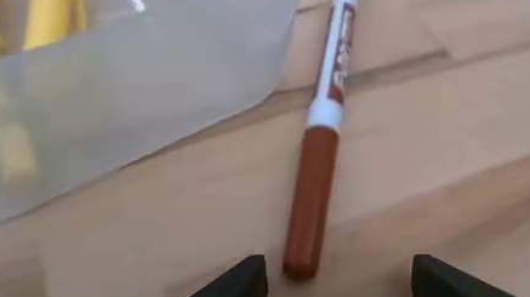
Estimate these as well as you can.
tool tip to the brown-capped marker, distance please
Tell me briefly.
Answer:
About 1.3 inches from the brown-capped marker.
